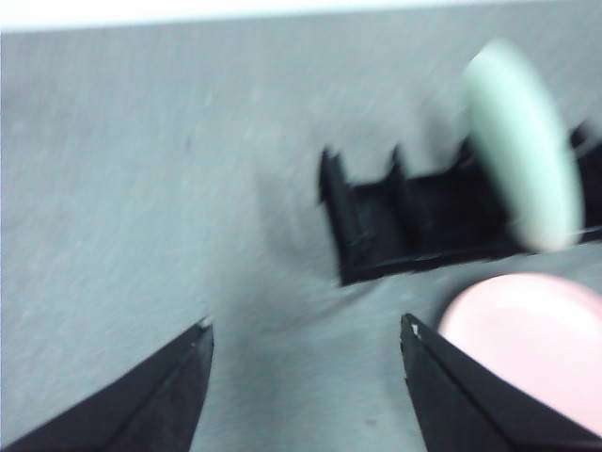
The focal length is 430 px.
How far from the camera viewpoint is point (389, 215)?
46.8cm

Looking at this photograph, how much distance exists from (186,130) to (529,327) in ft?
1.461

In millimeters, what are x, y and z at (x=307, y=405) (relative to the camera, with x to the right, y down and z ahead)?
(-1, 153, 367)

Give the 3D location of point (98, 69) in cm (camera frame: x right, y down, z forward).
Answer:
(-29.4, -22.1, 60.2)

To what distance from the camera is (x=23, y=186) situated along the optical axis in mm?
486

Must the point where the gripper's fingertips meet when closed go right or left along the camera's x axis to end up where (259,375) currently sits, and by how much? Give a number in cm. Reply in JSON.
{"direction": "left", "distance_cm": 4.4}

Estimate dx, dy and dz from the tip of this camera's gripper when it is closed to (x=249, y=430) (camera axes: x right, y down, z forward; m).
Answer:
(-0.049, 0.139, 0.232)

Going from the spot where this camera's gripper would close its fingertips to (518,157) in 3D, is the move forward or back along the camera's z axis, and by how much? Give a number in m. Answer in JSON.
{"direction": "forward", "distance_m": 0.194}

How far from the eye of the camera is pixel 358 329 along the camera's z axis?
1.331 feet

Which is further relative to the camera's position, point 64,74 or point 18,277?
point 64,74

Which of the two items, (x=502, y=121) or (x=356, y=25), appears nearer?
(x=502, y=121)

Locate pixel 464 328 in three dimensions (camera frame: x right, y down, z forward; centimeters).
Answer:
(14.6, 9.5, 40.1)

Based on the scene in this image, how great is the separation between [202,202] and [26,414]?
9.86 inches

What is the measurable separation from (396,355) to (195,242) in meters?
0.232

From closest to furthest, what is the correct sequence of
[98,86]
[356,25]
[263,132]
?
[263,132] → [98,86] → [356,25]

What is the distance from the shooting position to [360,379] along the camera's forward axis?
1.250 feet

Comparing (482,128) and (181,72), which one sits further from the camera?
(181,72)

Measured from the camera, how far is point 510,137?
0.318m

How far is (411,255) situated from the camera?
426 mm

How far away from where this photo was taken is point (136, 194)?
1.590 ft

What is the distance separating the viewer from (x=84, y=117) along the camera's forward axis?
0.550 meters

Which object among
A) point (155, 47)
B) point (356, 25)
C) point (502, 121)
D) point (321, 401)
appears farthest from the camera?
point (356, 25)

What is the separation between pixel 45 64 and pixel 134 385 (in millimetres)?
671

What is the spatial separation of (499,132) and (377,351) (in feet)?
0.706

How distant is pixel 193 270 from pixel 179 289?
0.92 inches

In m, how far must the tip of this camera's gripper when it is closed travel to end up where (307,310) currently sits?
0.295

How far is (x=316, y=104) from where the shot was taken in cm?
57.7
